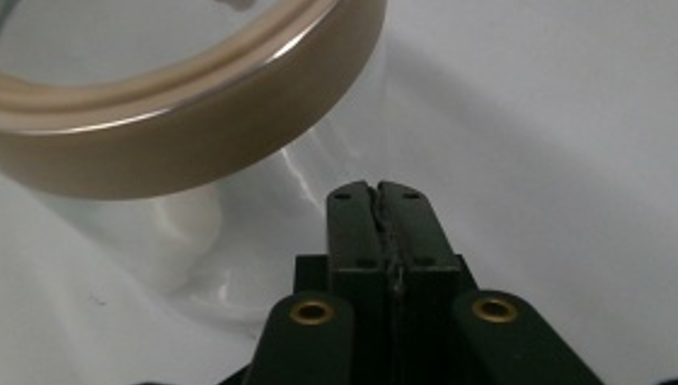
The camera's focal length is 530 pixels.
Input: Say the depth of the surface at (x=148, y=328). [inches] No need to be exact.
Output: approximately 6 in
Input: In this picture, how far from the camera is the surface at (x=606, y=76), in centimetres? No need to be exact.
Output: approximately 17 cm
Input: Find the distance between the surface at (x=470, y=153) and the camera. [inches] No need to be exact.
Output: approximately 6 in
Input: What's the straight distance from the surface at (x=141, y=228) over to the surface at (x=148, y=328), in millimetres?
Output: approximately 31 mm
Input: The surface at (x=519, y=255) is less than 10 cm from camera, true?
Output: no
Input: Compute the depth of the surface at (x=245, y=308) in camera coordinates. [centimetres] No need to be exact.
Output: approximately 14 cm
